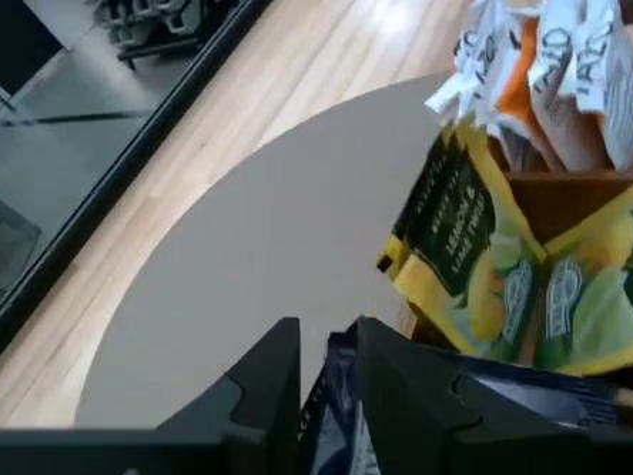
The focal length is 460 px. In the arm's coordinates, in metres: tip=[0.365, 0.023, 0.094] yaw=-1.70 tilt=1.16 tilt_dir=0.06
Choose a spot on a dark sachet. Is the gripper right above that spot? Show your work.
Dark sachet: pixel (337, 407)
Going straight down, the gripper lands at: (348, 367)
Error right in the picture ≈ -0.005 m
Error up in the picture ≈ -0.009 m
Picture right, in the arm's axes = (cos(yaw), sin(yaw)) = (cos(-1.70), sin(-1.70)) = (-0.129, -0.992)
Picture up, in the arm's axes = (-sin(yaw), cos(yaw)) = (0.992, -0.129)
Move = error right · picture right + error up · picture up = -0.005 · (-0.129, -0.992) + (-0.009) · (0.992, -0.129) = (-0.008, 0.006) m
Target = tip + move = (0.365, 0.023) + (-0.008, 0.006) = (0.357, 0.029) m
Length of the move = √((-0.008)² + 0.006²) = 0.010 m
Lined up (within 0.02 m)? 0.010 < 0.02, so yes
